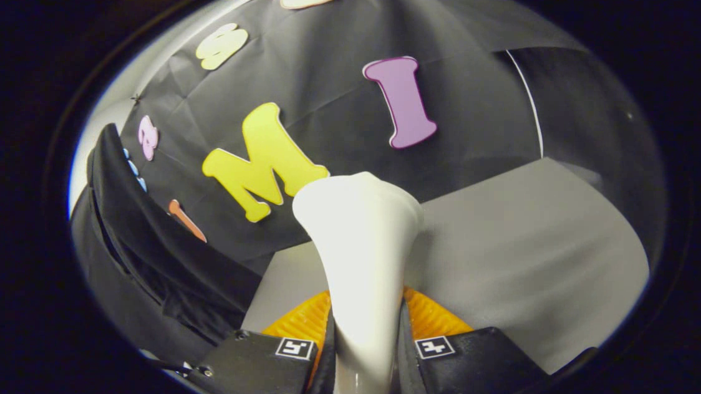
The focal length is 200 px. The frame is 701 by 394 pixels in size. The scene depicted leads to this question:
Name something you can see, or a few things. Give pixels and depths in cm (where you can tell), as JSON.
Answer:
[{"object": "grey tabletop", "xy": [527, 262], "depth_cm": 12.5}, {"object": "thin white cord", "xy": [531, 100]}, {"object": "black garment", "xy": [152, 262]}, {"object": "black cloth wall", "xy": [339, 105], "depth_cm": 47.0}, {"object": "white garment steamer", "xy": [361, 255], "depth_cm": 12.1}]

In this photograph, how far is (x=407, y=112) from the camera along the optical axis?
50.1cm

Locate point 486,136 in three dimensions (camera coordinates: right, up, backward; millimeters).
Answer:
(394, 217, -486)

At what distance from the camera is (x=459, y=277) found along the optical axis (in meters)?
0.16

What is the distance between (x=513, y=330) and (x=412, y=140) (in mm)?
561

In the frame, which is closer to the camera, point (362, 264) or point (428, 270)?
point (362, 264)

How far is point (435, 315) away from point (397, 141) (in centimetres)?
52.9

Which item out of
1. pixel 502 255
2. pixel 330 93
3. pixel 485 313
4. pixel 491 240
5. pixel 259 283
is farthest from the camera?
pixel 330 93

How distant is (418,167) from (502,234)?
1.479 ft

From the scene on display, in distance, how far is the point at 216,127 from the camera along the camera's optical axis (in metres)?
0.47

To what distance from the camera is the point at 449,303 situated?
0.14m

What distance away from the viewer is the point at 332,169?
54.0 cm

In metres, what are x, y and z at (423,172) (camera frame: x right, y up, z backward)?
(0.224, 0.091, -0.599)

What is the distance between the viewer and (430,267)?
18.4cm

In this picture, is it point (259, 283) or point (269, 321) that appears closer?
point (269, 321)

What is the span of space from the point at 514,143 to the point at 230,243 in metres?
1.04

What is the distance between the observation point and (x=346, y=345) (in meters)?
0.08

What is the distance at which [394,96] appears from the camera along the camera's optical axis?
0.47 m
